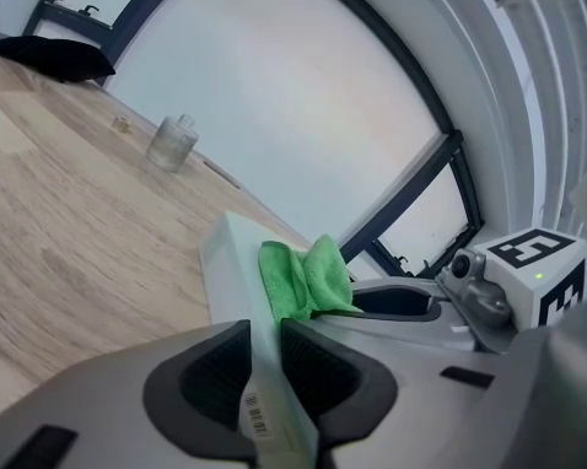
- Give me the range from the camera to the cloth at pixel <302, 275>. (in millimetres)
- It's about 131 mm away.
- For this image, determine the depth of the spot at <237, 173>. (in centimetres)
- Somewhere near 82.7 cm.
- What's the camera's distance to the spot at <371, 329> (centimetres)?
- I'd estimate 9.7 cm.
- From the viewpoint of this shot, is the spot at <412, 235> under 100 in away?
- Yes.
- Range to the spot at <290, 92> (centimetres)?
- 69.9 cm, roughly.
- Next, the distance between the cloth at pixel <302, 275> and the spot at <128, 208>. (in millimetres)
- About 181 mm, straight-line.
